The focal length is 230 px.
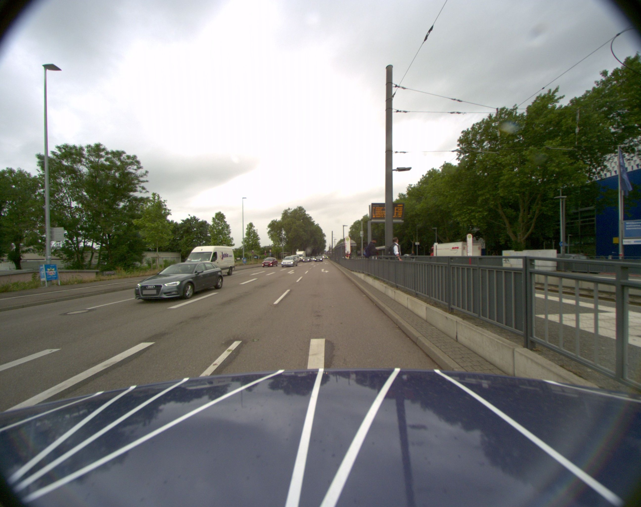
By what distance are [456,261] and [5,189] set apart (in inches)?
2079

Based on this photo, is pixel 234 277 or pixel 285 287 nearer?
pixel 285 287

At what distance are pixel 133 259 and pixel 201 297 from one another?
2968 cm

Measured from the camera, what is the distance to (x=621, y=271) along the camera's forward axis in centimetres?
1119

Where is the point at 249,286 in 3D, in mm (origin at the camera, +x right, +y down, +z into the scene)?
(-4056, 1723, 12632)

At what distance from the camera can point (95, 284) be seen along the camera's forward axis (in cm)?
1397

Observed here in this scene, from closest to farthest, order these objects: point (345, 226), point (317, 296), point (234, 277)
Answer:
point (317, 296) < point (234, 277) < point (345, 226)

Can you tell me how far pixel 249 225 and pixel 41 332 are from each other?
140ft

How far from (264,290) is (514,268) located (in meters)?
18.5

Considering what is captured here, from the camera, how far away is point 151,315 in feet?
22.5

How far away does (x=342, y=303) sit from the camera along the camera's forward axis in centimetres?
748

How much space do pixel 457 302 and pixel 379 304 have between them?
3.11m

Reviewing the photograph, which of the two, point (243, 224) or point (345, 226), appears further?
point (243, 224)

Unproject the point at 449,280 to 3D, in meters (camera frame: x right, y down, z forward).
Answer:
(2.09, 0.40, 3.69)

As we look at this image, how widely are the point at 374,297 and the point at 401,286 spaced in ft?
5.63

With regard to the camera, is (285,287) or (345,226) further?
(345,226)

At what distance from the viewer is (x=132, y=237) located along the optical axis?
30.0 meters

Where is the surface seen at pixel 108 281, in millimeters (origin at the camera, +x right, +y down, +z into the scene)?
(-14869, 1755, 15670)

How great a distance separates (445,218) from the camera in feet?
159

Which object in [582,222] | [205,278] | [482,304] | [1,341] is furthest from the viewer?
[582,222]

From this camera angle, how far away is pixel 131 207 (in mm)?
31934

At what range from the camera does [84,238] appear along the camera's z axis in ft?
91.4

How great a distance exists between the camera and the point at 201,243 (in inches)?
2842
